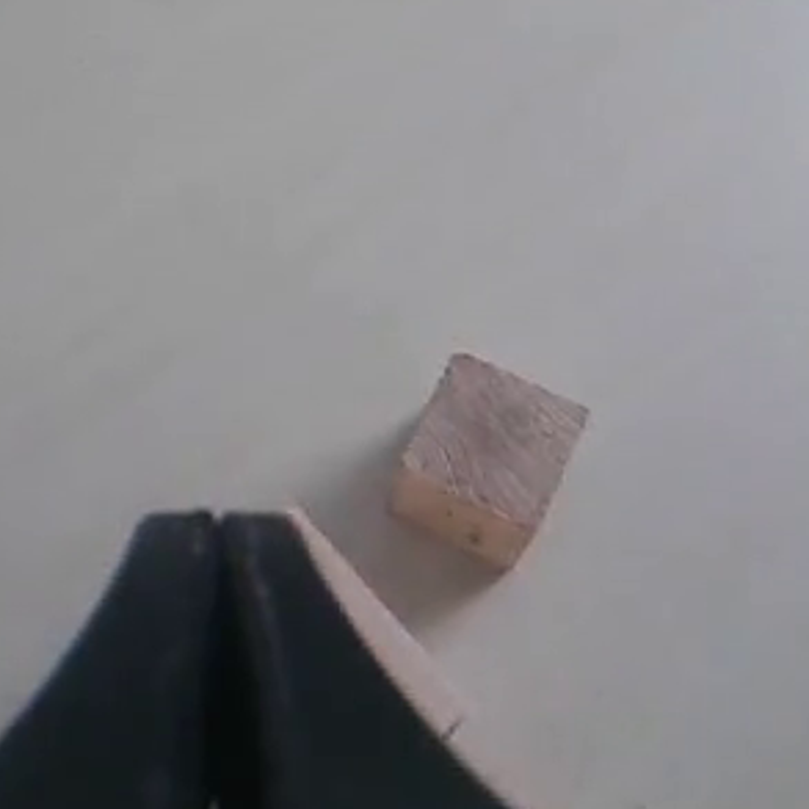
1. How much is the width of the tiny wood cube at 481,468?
roughly 4.8 centimeters
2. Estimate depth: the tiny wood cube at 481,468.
roughly 45.1 centimeters
